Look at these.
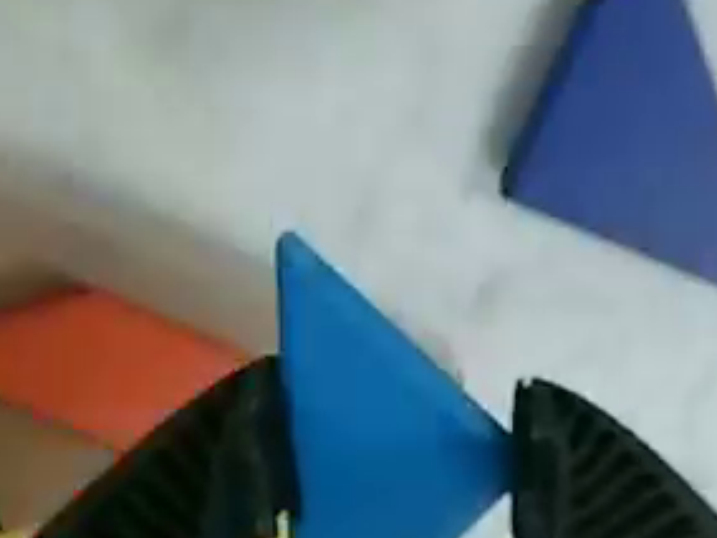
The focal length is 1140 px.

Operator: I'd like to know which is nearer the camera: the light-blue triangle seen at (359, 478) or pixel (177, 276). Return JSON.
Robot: {"value": "light-blue triangle seen at (359, 478)"}
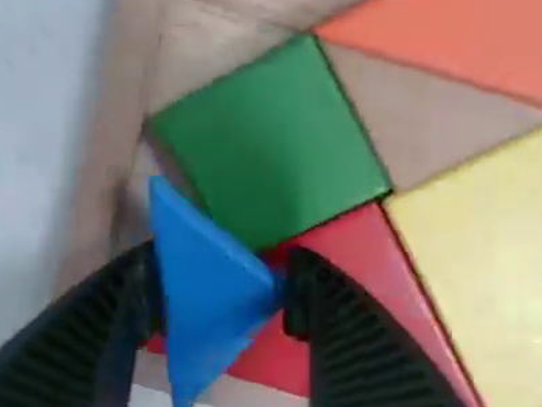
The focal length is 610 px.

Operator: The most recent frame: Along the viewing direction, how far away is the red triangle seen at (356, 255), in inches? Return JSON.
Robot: {"value_in": 5.0}
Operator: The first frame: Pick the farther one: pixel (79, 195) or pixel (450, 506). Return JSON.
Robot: {"value": "pixel (79, 195)"}
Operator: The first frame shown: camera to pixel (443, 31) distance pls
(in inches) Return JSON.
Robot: {"value_in": 6.4}
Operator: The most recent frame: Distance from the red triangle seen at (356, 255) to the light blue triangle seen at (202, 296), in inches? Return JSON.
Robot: {"value_in": 1.3}
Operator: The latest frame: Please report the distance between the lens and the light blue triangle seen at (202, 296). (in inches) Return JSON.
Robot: {"value_in": 4.6}
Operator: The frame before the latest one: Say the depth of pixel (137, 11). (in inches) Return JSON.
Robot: {"value_in": 6.5}
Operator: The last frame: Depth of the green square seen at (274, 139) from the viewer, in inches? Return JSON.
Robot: {"value_in": 4.7}
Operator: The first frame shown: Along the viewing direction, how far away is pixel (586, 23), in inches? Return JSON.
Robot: {"value_in": 6.0}
